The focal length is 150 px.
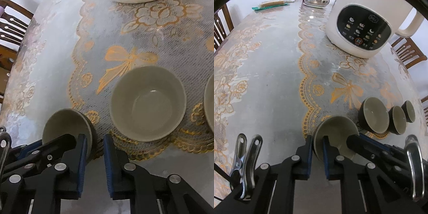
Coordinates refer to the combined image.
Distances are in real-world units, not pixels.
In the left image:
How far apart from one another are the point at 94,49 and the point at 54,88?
84 millimetres

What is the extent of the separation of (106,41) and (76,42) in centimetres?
6.0

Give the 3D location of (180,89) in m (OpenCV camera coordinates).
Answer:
(0.052, -0.011, 0.095)

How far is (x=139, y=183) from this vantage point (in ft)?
0.224

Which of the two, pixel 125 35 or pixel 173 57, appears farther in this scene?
pixel 125 35

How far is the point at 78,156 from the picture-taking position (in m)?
0.088

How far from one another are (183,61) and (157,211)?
130mm

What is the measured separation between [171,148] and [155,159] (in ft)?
0.054

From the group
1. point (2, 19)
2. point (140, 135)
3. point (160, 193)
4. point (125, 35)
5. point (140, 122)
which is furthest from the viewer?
point (2, 19)

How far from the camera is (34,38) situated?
1.093ft

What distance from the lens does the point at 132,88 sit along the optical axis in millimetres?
123

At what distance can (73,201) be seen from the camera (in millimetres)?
140

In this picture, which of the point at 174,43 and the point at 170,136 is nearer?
the point at 170,136

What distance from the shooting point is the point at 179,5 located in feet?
0.477

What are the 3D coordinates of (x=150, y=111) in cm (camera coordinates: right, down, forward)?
(4.0, 0.4, 13.0)

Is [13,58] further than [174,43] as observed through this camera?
Yes

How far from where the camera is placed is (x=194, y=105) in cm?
11.3

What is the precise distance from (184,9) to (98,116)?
0.576 feet

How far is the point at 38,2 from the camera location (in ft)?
2.743

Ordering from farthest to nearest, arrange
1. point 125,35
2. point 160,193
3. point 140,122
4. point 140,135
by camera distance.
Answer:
point 125,35
point 140,122
point 140,135
point 160,193

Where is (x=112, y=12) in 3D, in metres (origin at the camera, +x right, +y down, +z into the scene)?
(0.012, -0.152, 0.203)

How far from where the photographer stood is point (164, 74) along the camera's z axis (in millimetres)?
105

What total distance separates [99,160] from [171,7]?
0.207 metres
